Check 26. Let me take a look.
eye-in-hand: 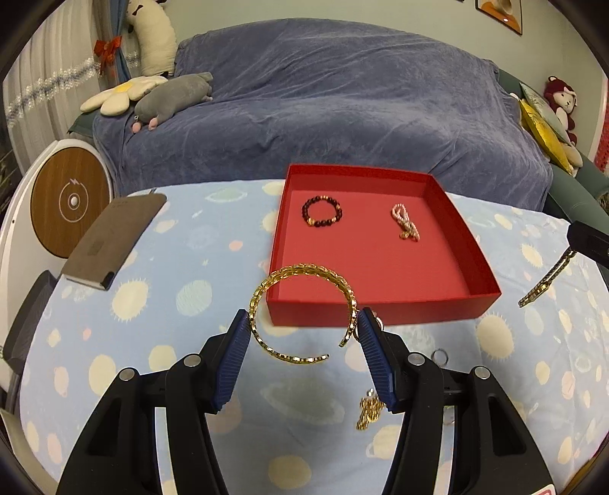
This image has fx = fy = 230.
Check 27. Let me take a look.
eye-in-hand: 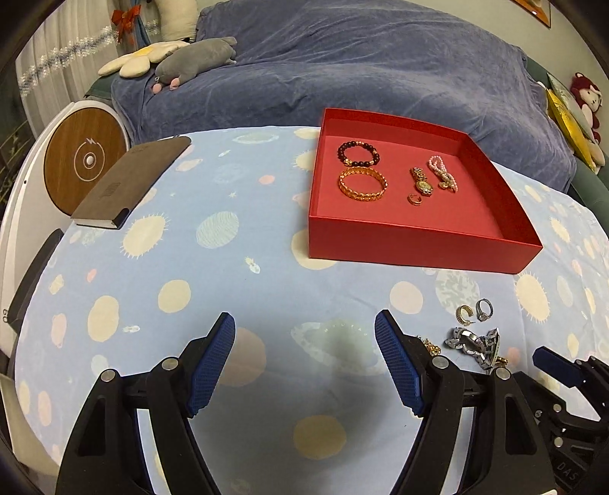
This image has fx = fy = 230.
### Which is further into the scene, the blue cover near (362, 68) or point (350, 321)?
The blue cover near (362, 68).

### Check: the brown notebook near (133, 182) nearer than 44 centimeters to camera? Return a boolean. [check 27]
True

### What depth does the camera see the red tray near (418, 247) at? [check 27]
17.3 centimeters.

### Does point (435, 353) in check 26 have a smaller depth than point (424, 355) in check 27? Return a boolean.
False

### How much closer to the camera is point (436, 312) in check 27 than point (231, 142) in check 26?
56.4 centimeters.

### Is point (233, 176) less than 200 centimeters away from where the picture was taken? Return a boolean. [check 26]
True

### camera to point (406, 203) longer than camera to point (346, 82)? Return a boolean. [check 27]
False

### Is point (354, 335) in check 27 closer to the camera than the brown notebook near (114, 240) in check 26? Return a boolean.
True

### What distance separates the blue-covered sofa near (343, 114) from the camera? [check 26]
70.9 centimeters.

